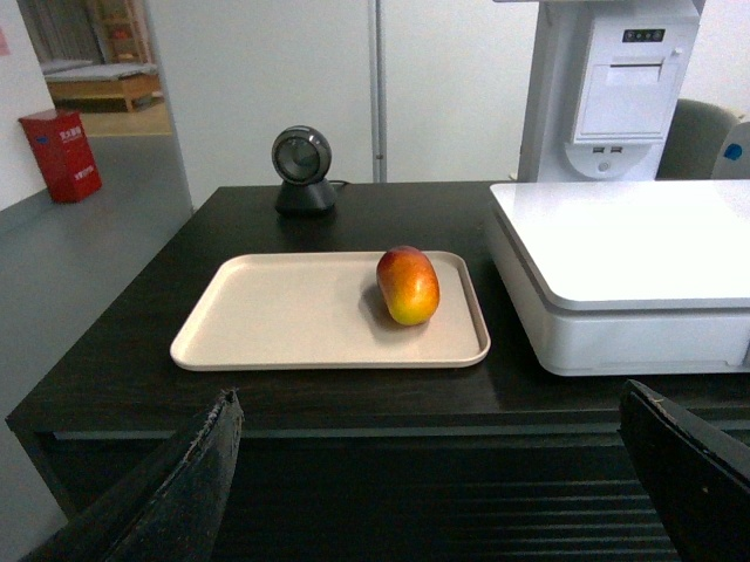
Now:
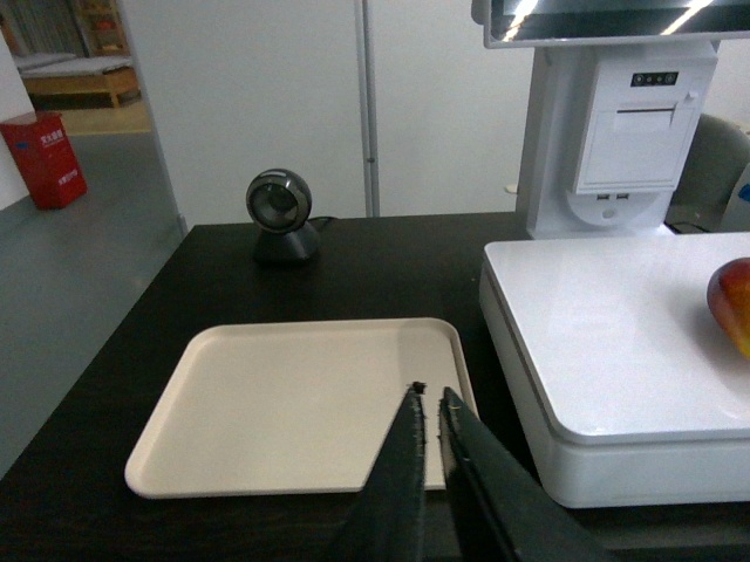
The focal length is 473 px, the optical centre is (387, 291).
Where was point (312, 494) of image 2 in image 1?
[335, 372]
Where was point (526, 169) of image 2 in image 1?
[529, 127]
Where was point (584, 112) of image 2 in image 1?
[580, 67]
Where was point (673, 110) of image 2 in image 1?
[660, 65]
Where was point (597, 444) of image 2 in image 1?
[584, 310]
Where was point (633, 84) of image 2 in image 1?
[624, 40]
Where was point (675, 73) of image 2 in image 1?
[662, 30]
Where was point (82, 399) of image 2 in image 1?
[126, 307]
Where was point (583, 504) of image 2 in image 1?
[573, 371]
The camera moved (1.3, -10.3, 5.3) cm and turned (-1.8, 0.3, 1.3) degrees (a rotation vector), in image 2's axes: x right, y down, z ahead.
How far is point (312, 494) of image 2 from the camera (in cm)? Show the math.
In image 1: (335, 372)
Lens distortion: small
Without the rotation = (335, 372) rotated by (1.8, -0.3, -1.3) degrees = (334, 358)
Shift in y = 358 - 494 = -136 px
Pixels from centre = 358 - 291 = 67 px
Depth = (focal length * move down - pixels from centre * move ahead) / shift = (473 * (-10.3) - 67 * 5.3) / (-136) = (-4871.9 - 355.1) / (-136) = -5227 / (-136) = 38.4 cm
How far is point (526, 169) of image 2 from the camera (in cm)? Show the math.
In image 1: (529, 127)
Lens distortion: small
Without the rotation = (529, 127) rotated by (1.8, -0.3, -1.3) degrees = (524, 107)
Shift in y = 107 - 169 = -62 px
Pixels from centre = 107 - 291 = -184 px
Depth = (focal length * move down - pixels from centre * move ahead) / shift = (473 * (-10.3) - (-184) * 5.3) / (-62) = (-4871.9 - (-975.2)) / (-62) = -3896.7 / (-62) = 62.8 cm
